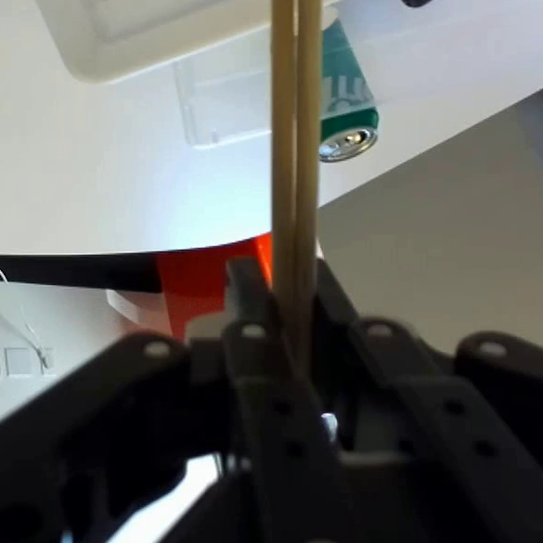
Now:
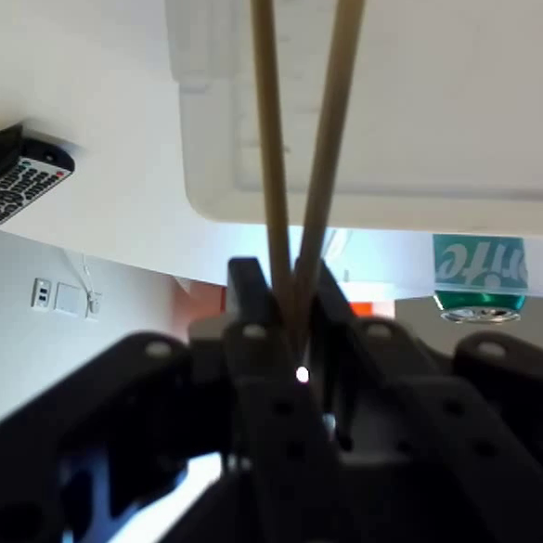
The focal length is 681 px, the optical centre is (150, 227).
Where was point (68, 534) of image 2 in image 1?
on the gripper
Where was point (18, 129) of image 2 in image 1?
out of view
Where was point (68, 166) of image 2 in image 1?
out of view
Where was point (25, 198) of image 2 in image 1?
out of view
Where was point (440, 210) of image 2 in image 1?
out of view
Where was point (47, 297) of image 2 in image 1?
out of view
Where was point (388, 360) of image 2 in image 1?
on the gripper
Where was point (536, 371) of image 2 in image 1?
on the gripper
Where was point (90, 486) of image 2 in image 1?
on the gripper
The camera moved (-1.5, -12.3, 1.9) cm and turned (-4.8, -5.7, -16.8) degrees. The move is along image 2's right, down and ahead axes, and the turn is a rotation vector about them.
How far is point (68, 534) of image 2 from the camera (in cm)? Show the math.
In image 1: it moves with the camera, so can't triangulate
Depth by eye ≈ 9.0 cm
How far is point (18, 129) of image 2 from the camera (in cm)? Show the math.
In image 1: out of view, so can't triangulate
Depth by eye ≈ 55.9 cm
